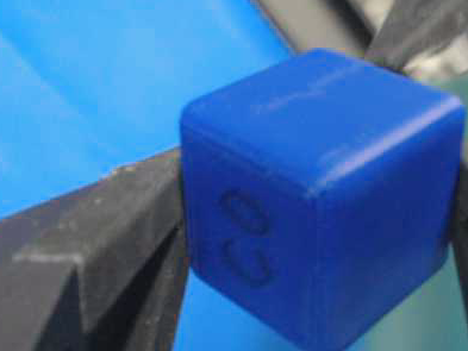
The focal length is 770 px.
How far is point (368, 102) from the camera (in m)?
0.138
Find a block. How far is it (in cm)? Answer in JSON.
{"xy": [319, 160], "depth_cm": 12.0}
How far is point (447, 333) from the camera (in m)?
0.615
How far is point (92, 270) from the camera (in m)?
0.094
